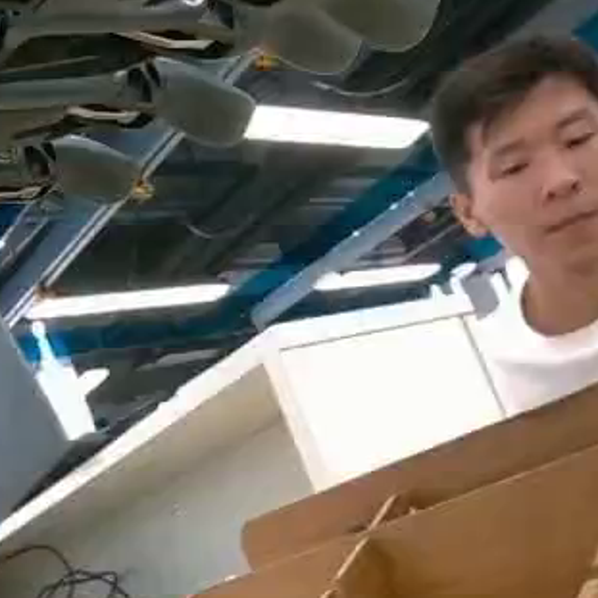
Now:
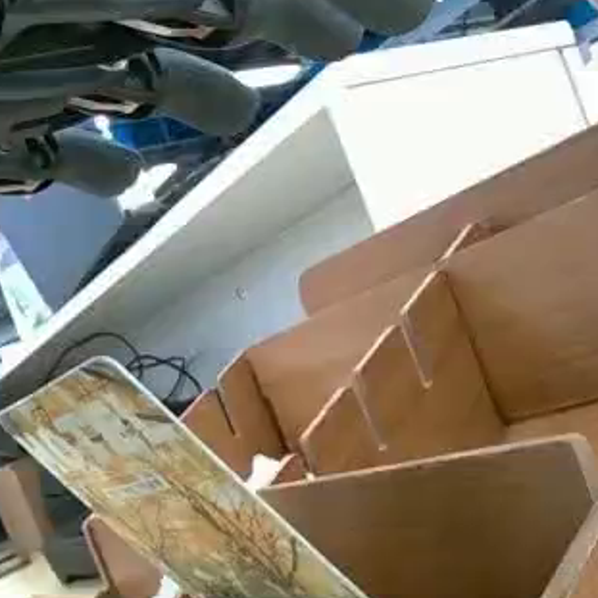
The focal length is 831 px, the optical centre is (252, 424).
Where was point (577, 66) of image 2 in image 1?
[476, 332]
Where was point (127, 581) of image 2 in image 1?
out of view
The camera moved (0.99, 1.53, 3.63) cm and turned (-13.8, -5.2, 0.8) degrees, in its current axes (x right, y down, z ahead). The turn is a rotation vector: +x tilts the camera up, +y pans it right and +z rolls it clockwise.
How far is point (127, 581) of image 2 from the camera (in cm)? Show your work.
Match in image 1: out of view, so can't triangulate
Estimated depth: about 26.8 cm
